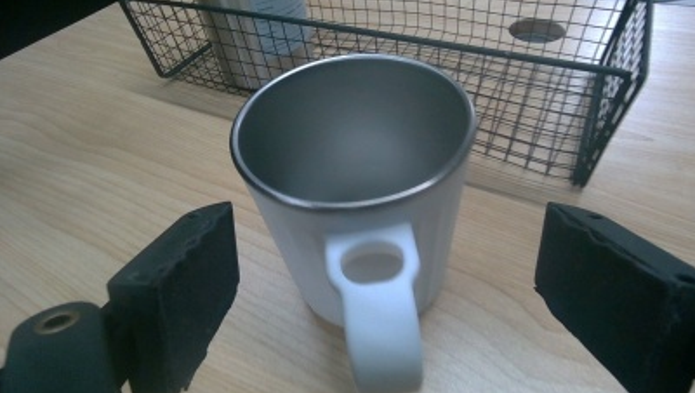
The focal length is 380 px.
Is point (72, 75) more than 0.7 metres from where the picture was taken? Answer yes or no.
no
